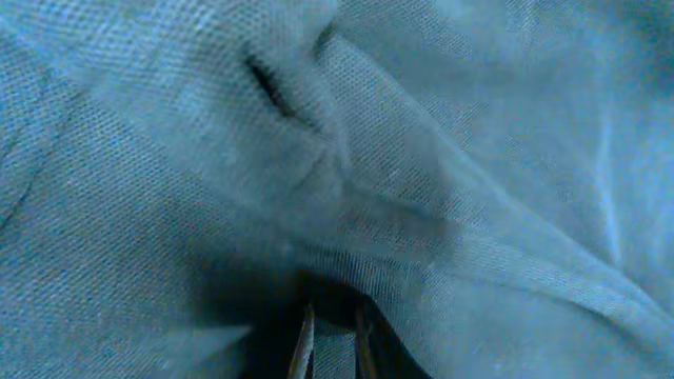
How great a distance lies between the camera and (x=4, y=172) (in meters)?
0.07

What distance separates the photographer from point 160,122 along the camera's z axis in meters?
0.07

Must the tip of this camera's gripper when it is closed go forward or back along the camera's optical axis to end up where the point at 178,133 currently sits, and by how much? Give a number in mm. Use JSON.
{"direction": "back", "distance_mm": 19}

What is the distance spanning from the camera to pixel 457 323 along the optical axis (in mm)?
120

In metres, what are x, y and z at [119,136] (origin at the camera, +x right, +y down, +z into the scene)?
(-0.048, -0.012, 0.074)

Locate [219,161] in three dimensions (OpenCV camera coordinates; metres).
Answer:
(-0.028, -0.007, 0.081)

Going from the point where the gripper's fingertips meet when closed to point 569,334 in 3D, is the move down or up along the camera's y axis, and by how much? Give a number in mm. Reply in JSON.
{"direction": "down", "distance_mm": 29}

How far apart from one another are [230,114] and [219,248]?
34 mm

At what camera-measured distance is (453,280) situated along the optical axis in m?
0.12

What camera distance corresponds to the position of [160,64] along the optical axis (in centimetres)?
7.0

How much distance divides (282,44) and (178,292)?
6.5cm

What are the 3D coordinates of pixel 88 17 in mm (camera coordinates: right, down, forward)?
(-47, -33, 64)

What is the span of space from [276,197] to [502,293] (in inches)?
3.71

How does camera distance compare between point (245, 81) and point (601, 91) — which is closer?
point (245, 81)

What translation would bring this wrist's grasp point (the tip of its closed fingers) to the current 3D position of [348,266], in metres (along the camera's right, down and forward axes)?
(0.004, -0.011, 0.005)

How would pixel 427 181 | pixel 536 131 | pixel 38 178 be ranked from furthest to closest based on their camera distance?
pixel 536 131
pixel 427 181
pixel 38 178

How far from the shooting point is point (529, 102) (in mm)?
121

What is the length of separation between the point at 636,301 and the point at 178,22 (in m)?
0.20

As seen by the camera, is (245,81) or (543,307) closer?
(245,81)

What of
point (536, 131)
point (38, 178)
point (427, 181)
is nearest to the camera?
point (38, 178)

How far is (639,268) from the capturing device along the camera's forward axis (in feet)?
0.51

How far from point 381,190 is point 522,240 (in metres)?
0.06

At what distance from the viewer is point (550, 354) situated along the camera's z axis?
143 mm

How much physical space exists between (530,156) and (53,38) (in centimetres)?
13.8

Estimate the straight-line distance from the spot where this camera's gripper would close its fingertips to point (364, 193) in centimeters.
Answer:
3.4

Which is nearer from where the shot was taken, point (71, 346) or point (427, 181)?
point (71, 346)

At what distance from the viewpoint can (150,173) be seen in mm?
78
